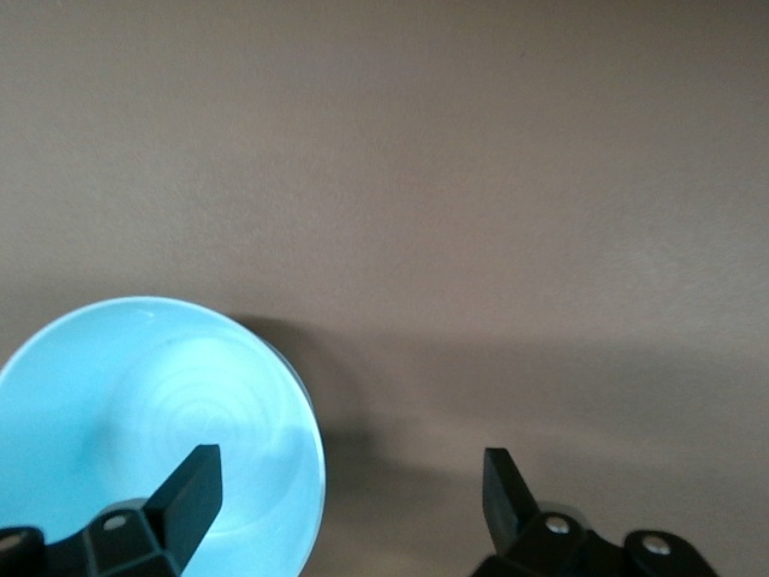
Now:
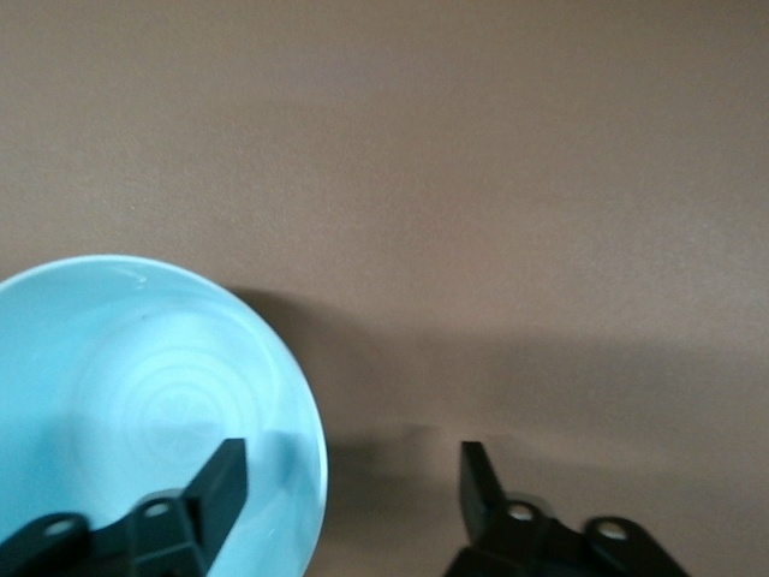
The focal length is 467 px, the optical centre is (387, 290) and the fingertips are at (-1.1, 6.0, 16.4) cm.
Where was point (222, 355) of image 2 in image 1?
[236, 374]
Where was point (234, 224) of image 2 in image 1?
[247, 259]
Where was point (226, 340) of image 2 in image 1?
[240, 361]
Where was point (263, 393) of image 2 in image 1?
[272, 407]
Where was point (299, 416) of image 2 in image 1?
[302, 426]
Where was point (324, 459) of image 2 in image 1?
[322, 462]
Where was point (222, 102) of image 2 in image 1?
[236, 154]
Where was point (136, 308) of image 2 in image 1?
[161, 334]
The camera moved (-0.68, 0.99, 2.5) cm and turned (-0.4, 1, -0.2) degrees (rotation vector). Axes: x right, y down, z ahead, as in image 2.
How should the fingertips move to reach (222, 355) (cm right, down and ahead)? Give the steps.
In image 1: (236, 374)
Lens distortion: small
With the camera's turn undone = (236, 374) rotated by (0.4, -1, 0.2) degrees = (227, 371)
Shift in y = 371 − 355 = 16 px
Pixels from centre = 371 − 290 = 81 px
Depth = (focal length × move down − pixels from centre × move ahead) ÷ shift = (467 × 0.99 − 81 × 2.5) ÷ 16 = (462.33 − 202.5) ÷ 16 = 259.83 ÷ 16 = 16.2 cm
Right of the camera = (x − centre x) × depth ÷ focal length = (222 − 387) × 16.2 ÷ 467 = -5.7 cm
Down from the camera = (y − centre y) × depth ÷ focal length = (355 − 290) × 16.2 ÷ 467 = 2.3 cm
From the fingertips = (right, down, depth) − fingertips = (-5.7, 2.3, 16.2) − (-1.1, 6.0, 16.4) = (-4.6, -3.7, -0.2) cm
Between the fingers? no
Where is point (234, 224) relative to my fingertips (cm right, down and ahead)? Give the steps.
In image 1: (247, 259)
Lens distortion: small
With the camera's turn undone = (247, 259) rotated by (0.4, -1, 0.2) degrees = (238, 255)
Shift in y = 255 − 224 = 31 px
Pixels from centre = 255 − 290 = -35 px
Depth = (focal length × move down − pixels from centre × move ahead) ÷ shift = (467 × 0.99 − (-35) × 2.5) ÷ 31 = (462.33 − (-87.5)) ÷ 31 = 549.83 ÷ 31 = 17.7 cm
Right of the camera = (x − centre x) × depth ÷ focal length = (234 − 387) × 17.7 ÷ 467 = -5.8 cm
Down from the camera = (y − centre y) × depth ÷ focal length = (224 − 290) × 17.7 ÷ 467 = -2.5 cm
From the fingertips = (right, down, depth) − fingertips = (-5.8, -2.5, 17.7) − (-1.1, 6.0, 16.4) = (-4.7, -8.5, 1.3) cm
Between the fingers? no
